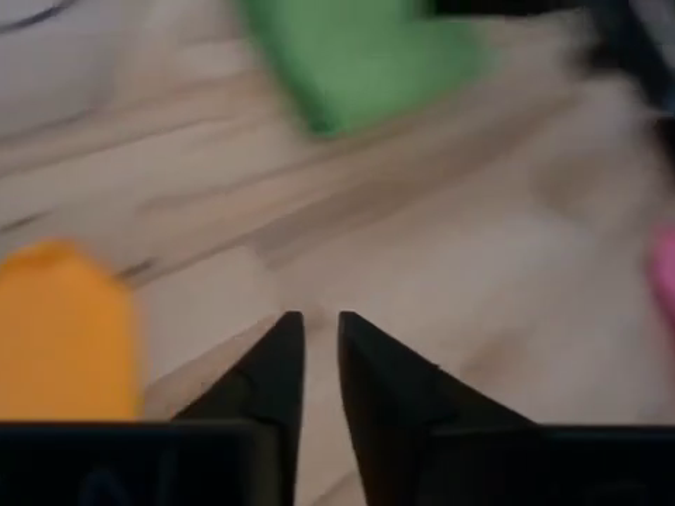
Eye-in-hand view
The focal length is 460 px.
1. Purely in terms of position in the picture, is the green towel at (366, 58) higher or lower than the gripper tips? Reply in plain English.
The green towel at (366, 58) is higher in the picture.
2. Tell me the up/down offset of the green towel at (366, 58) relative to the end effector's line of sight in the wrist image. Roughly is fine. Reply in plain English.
Estimate: 78 millimeters up.
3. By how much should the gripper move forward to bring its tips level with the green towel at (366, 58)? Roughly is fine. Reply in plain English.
The green towel at (366, 58) is 236 millimeters ahead.
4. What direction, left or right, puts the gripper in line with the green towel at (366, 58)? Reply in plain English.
Right, I think.
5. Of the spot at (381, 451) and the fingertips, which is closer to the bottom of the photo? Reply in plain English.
The spot at (381, 451) is nearer the bottom of the photo than the fingertips.
